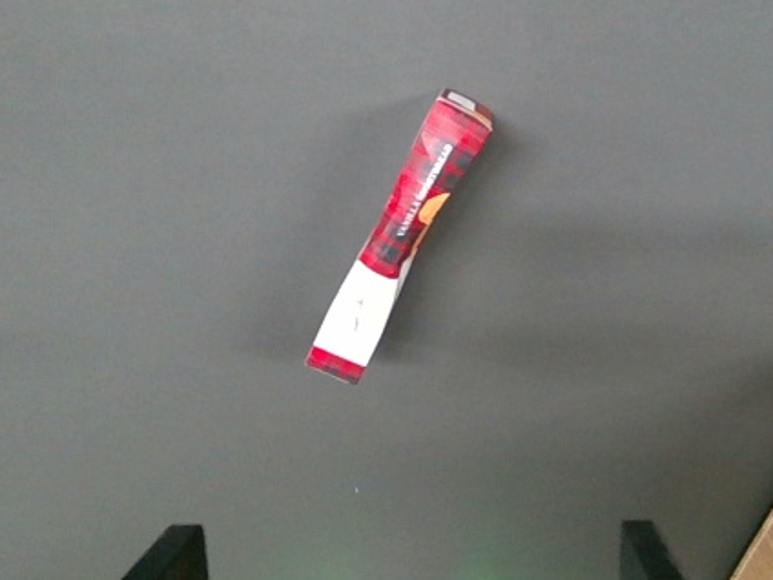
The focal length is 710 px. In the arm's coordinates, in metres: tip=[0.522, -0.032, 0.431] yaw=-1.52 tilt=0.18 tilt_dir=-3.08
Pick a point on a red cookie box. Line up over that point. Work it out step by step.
Red cookie box: at (398, 236)
Spot straight below the gripper: (438, 211)
Gap right in the picture: about -0.027 m
Gap up in the picture: about -0.017 m
Picture right, in the arm's axes = (cos(yaw), sin(yaw)) = (cos(-1.52), sin(-1.52)) = (0.051, -0.999)
Picture up, in the arm's axes = (-sin(yaw), cos(yaw)) = (0.999, 0.051)
Move = gap right * picture right + gap up * picture up = -0.027 * (0.051, -0.999) + (-0.017) * (0.999, 0.051) = (-0.018, 0.026) m
Target = tip + move = (0.522, -0.032) + (-0.018, 0.026) = (0.504, -0.006) m
Length of the move = sqrt((-0.018)^2 + 0.026^2) = 0.032 m
Already lined up (within 0.02 m)? 0.032 >= 0.02, so no
